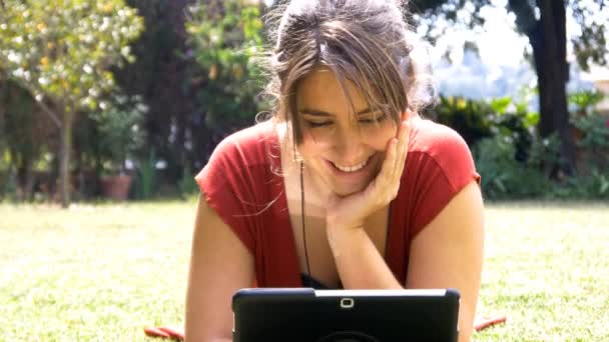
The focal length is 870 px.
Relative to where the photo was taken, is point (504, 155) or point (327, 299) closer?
point (327, 299)

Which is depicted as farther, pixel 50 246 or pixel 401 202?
pixel 50 246

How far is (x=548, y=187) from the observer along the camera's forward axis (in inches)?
465

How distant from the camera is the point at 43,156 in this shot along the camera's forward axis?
1432cm

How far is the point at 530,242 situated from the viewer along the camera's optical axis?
624 cm

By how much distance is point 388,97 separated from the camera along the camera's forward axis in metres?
1.79

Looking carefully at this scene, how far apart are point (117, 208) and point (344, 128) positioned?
9852 mm

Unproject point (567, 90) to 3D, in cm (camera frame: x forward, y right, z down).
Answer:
(1296, 394, -121)

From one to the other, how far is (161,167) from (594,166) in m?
7.64

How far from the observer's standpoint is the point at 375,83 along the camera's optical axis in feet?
5.78

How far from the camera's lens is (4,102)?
13.6 meters

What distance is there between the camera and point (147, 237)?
7254mm

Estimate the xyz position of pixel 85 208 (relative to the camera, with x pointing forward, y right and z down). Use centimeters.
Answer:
(1133, -286, 49)

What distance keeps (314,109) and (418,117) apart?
14.6 inches

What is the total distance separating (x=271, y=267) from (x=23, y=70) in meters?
9.37

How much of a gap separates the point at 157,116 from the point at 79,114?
180 centimetres

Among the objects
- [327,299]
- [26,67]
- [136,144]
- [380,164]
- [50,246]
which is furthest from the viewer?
[136,144]

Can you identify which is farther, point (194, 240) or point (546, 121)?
point (546, 121)

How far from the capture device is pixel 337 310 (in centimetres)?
149

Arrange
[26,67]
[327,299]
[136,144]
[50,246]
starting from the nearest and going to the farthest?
[327,299]
[50,246]
[26,67]
[136,144]

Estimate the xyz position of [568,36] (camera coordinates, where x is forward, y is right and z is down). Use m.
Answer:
(12.80, 3.91, -1.99)

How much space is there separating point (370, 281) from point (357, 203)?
199 millimetres

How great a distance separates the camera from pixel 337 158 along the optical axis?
191 centimetres
